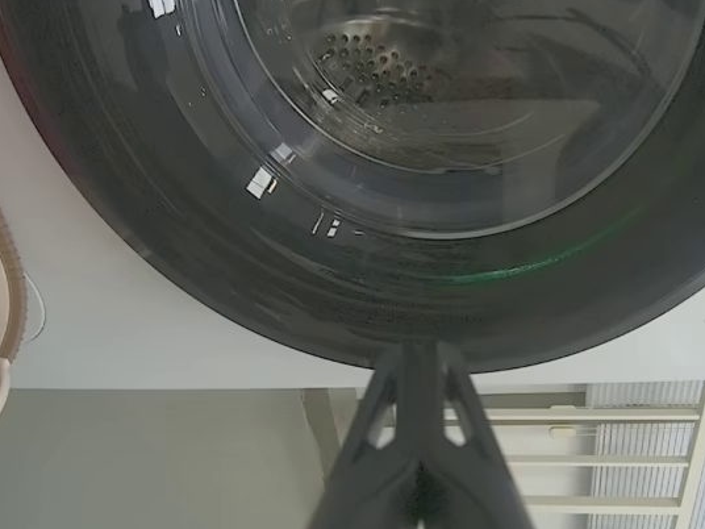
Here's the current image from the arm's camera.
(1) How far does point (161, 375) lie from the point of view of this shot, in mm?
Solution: roughly 532 mm
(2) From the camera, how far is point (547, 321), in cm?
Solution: roughly 43.5 cm
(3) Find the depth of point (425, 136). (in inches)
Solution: roughly 18.2 in
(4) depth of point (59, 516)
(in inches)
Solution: roughly 29.8 in
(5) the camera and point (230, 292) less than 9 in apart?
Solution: no
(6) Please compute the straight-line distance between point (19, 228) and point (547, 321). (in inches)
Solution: roughly 15.4 in
